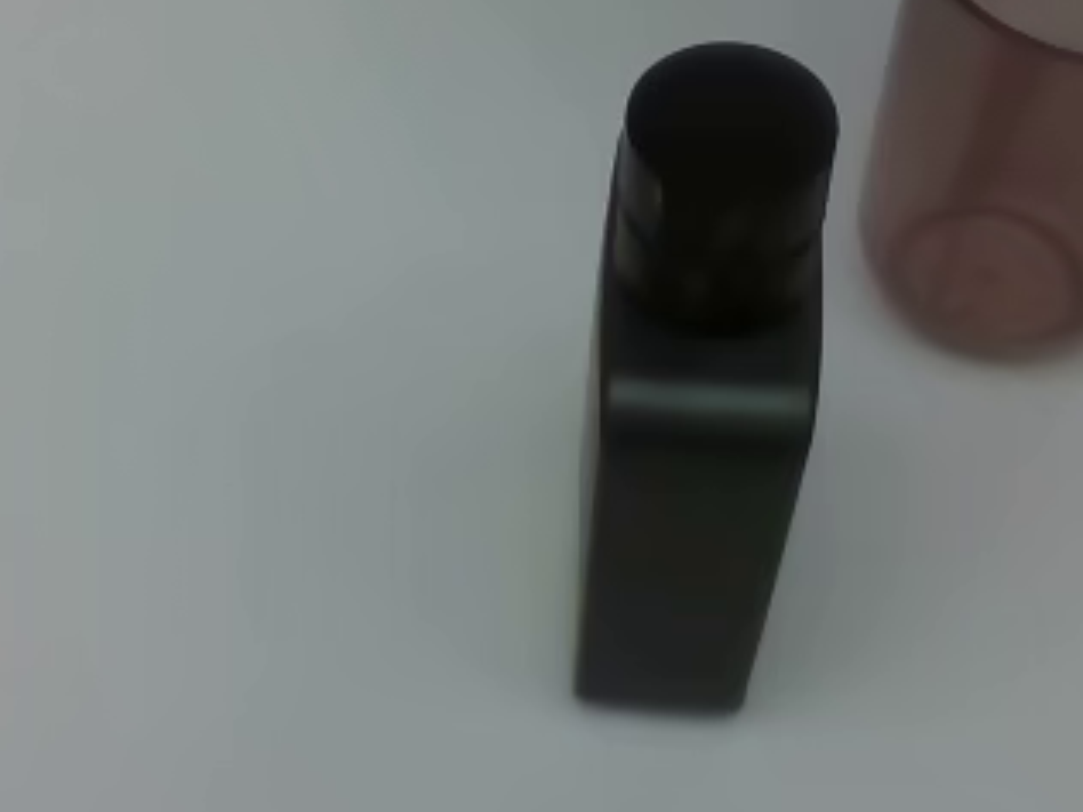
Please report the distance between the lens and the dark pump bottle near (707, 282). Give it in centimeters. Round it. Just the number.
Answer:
31
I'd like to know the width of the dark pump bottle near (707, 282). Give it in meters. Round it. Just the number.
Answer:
0.03
